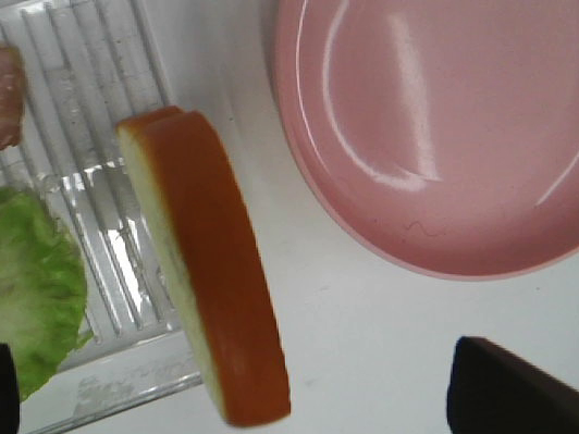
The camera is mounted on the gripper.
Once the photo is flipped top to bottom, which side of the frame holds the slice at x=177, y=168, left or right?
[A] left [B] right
[A]

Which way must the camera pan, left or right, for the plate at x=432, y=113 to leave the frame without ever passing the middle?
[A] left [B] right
[A]

